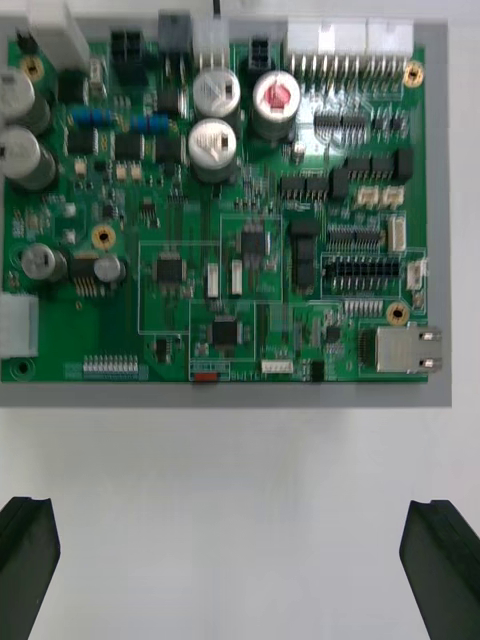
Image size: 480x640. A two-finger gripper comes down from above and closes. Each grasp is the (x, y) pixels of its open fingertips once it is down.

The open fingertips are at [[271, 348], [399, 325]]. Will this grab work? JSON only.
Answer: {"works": false, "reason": "finger_hits_object"}

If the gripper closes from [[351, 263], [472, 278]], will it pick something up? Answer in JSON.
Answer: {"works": false, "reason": "misses"}

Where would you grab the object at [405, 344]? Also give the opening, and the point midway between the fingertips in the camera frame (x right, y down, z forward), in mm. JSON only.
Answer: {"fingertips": [[400, 299], [400, 397]], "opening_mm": 40, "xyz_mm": [67, 11, 158]}

